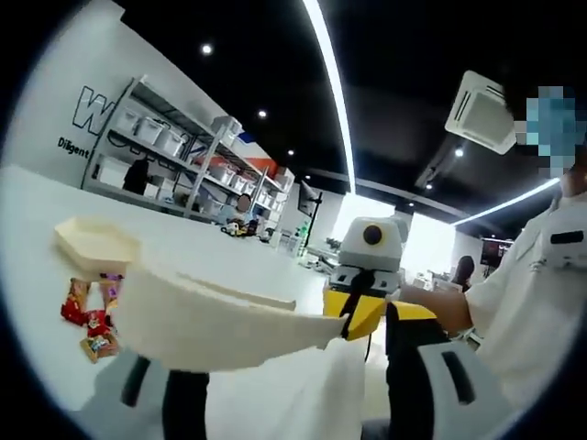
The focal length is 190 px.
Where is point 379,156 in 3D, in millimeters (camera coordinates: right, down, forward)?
(1716, -1349, 3668)

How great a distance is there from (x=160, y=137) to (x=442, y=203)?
6.118 m

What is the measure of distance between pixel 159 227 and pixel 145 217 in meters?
0.134

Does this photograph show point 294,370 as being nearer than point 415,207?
Yes

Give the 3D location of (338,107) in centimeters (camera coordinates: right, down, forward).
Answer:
(51.7, -141.0, 209.6)

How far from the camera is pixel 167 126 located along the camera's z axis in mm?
2031

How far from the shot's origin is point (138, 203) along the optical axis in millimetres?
1961

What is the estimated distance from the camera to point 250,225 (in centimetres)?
173.0

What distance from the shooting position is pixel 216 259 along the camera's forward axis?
1.893 ft

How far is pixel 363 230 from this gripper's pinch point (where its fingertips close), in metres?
0.129

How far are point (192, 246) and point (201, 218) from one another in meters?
2.448

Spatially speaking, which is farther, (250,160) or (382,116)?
(250,160)

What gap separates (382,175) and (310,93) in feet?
9.696

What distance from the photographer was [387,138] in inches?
116.70

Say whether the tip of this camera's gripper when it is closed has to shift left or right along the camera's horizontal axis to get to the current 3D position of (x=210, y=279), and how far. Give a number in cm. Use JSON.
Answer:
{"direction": "left", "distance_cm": 20.0}

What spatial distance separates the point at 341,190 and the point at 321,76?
394.0cm

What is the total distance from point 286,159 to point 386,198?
3.141 metres

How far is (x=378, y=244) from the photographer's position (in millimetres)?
209

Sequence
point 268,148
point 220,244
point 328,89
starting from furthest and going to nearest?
point 268,148
point 328,89
point 220,244

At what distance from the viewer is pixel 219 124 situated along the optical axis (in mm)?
2549

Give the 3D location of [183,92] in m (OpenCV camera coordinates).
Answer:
(-1.684, -1.904, 2.036)

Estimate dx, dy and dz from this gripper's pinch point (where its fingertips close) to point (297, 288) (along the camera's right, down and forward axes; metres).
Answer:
(0.003, 0.166, 0.471)

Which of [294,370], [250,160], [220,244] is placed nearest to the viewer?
[294,370]

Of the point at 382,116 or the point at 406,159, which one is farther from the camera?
the point at 406,159

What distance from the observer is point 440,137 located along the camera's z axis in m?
2.229

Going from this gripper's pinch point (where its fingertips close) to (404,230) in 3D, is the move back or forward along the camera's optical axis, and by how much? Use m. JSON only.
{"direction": "forward", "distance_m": 0.094}

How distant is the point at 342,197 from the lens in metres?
5.797
